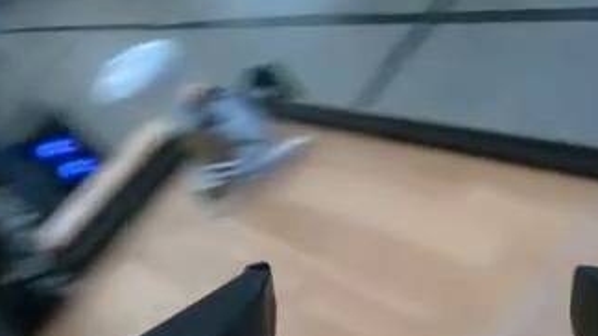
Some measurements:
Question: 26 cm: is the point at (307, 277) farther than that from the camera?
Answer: yes

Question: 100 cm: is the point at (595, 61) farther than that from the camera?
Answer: yes

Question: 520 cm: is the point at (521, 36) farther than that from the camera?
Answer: no

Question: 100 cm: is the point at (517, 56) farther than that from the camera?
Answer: yes

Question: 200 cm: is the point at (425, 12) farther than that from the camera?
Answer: yes

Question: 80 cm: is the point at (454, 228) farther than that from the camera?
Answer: no

